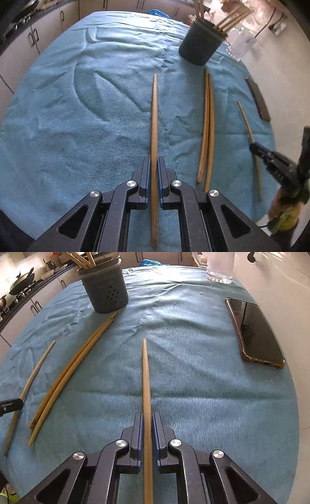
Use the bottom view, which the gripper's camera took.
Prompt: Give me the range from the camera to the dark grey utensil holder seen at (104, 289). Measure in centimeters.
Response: roughly 19cm

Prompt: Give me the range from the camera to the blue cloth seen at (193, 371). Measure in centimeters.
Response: roughly 15cm

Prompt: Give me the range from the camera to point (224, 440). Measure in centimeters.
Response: roughly 11cm

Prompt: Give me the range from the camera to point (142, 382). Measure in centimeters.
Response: roughly 15cm

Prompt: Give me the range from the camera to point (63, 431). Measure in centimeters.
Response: roughly 13cm

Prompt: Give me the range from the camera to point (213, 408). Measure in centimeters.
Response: roughly 13cm

